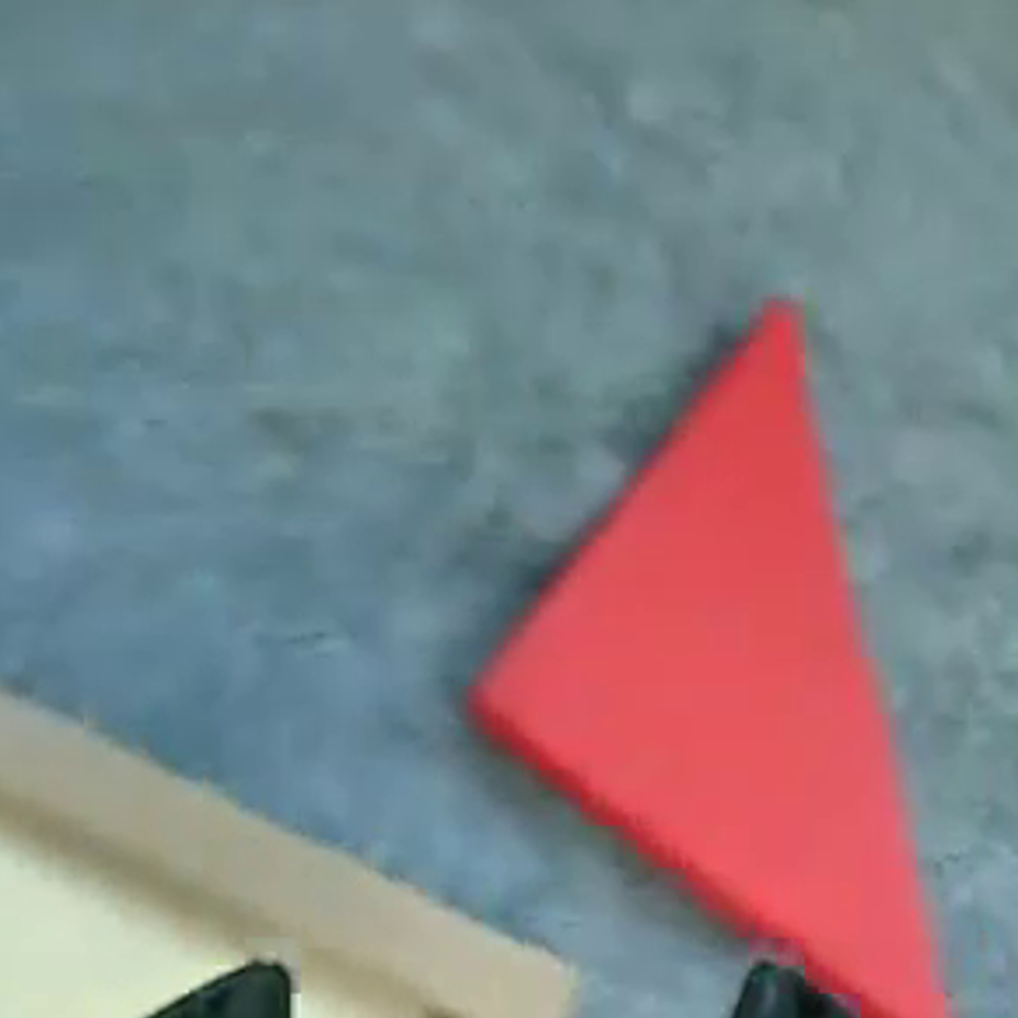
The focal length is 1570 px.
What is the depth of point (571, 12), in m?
0.21
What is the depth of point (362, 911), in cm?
17.5
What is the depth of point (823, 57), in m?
0.22
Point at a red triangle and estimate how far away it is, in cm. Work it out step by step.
Pixel: (687, 680)
Edges: (519, 754), (874, 676)
Size in the image = √((874 - 519)² + (754 - 676)²) = 363 px
Physical size ≈ 4.4 cm
Distance from the camera = focal length · physical size / size in the image = 1570 · 4.4 / 363 = 19.0 cm
